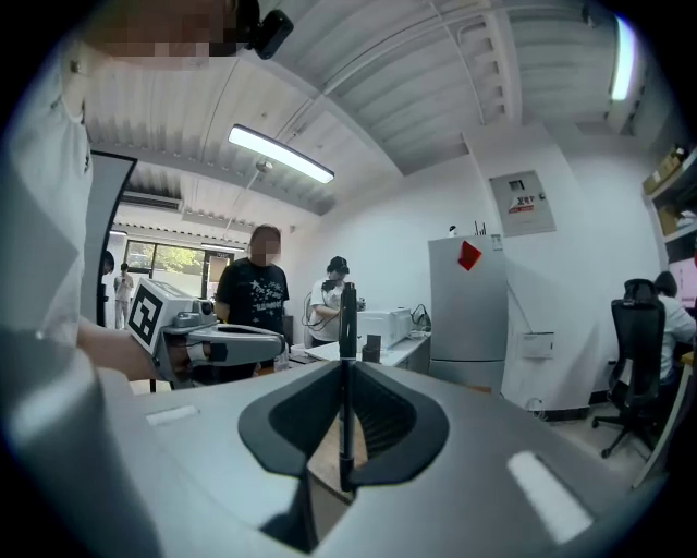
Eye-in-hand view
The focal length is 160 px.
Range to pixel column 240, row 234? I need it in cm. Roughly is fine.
Estimated at 402 cm.
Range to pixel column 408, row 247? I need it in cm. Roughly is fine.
189 cm from the camera.
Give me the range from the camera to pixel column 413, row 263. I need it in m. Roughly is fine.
Maybe 1.84 m.
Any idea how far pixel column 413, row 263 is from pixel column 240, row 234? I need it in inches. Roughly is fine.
Roughly 177 in.
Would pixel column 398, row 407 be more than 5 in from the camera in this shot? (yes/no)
No
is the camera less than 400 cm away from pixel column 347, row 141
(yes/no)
Yes
